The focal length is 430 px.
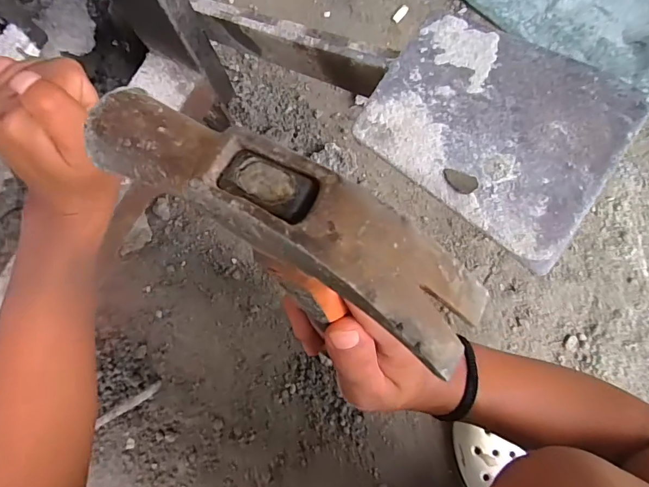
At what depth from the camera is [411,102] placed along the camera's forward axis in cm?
27.9

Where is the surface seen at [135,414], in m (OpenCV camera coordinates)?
(-0.235, 0.209, 0.556)

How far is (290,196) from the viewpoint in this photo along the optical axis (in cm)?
9.9

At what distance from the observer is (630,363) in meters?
0.567

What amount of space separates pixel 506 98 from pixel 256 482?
1.730 feet

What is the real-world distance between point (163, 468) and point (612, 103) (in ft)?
2.013

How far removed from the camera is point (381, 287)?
101mm

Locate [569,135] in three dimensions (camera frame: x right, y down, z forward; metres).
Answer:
(0.151, -0.067, 0.261)

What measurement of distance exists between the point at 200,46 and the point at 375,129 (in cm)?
26.0

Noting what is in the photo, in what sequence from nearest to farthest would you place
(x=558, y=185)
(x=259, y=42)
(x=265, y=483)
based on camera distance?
(x=558, y=185) → (x=259, y=42) → (x=265, y=483)

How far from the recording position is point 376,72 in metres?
0.296

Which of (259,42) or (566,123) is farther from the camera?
(259,42)

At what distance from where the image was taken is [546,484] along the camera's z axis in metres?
0.210

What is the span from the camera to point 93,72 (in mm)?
580

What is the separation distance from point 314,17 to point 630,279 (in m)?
0.577

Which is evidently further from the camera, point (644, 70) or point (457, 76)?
point (644, 70)

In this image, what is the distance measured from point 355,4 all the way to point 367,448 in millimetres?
624

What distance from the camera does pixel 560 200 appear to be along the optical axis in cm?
25.8

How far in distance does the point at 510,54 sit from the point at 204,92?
25.6cm

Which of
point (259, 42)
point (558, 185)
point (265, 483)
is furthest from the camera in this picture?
point (265, 483)

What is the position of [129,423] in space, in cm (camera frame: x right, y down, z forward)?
(-24.2, 22.1, 55.8)

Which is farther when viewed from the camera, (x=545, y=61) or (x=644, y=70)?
(x=644, y=70)

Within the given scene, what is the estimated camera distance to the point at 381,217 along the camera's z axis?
0.101 m
